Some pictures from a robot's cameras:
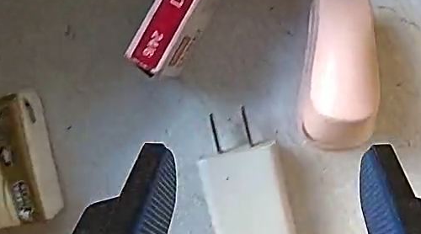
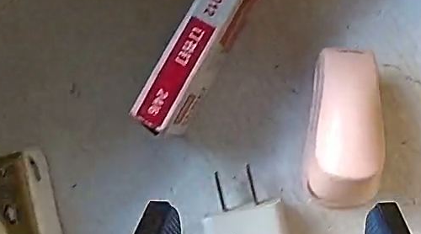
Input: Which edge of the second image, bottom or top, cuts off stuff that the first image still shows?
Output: bottom
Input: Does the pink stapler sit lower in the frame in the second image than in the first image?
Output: yes
